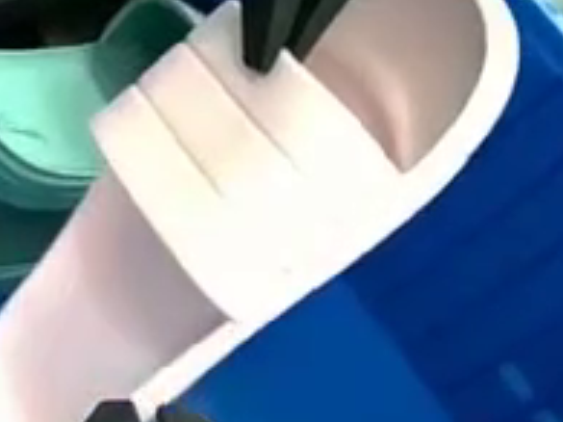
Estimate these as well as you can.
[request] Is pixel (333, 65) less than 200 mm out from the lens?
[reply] no
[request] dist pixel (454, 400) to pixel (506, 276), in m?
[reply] They're about 0.093 m apart.
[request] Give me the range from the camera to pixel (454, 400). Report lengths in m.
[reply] 0.582 m from the camera.
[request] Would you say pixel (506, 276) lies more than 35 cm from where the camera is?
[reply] yes
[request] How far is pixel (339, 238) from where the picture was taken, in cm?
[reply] Pixel (339, 238) sits about 30.3 cm away.
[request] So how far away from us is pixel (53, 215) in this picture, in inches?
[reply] Pixel (53, 215) sits about 19.2 in away.
